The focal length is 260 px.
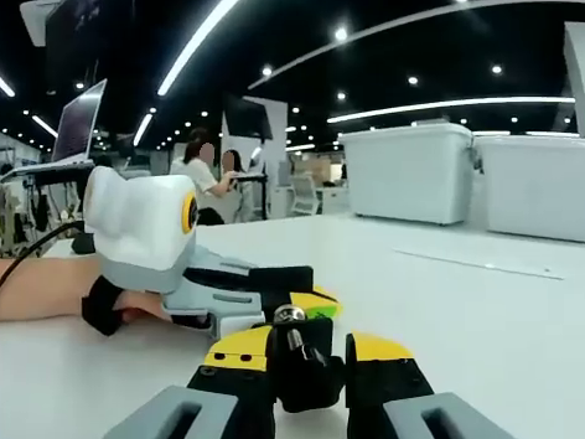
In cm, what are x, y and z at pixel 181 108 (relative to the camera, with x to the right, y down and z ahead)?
(-237.6, -227.4, 478.8)

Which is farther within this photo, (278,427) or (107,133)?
(107,133)

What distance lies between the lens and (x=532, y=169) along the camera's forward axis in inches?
15.94

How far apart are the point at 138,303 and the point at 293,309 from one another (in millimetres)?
111

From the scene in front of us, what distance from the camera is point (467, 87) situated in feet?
11.53

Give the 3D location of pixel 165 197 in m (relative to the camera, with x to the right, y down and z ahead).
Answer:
(-0.077, -0.012, 0.145)

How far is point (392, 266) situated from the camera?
35.5cm

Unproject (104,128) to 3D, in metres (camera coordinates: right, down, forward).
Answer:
(-3.964, -1.794, 4.162)

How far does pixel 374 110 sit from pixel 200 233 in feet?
15.91

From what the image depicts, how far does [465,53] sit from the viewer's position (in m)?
2.66

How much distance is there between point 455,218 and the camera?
64.4 cm

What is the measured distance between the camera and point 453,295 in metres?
0.24

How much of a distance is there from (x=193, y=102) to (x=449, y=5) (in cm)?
480.5

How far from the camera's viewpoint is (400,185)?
721 millimetres

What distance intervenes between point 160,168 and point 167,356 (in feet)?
18.04

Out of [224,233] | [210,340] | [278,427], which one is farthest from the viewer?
[224,233]

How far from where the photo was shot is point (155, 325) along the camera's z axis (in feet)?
0.62

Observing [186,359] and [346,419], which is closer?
[346,419]

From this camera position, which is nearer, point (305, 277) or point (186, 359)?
point (186, 359)

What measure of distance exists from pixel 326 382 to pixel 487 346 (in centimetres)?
14.5

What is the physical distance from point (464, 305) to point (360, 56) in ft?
14.03

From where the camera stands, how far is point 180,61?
294.9 centimetres

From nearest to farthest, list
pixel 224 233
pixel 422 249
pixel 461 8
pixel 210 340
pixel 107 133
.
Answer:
pixel 210 340, pixel 422 249, pixel 224 233, pixel 461 8, pixel 107 133
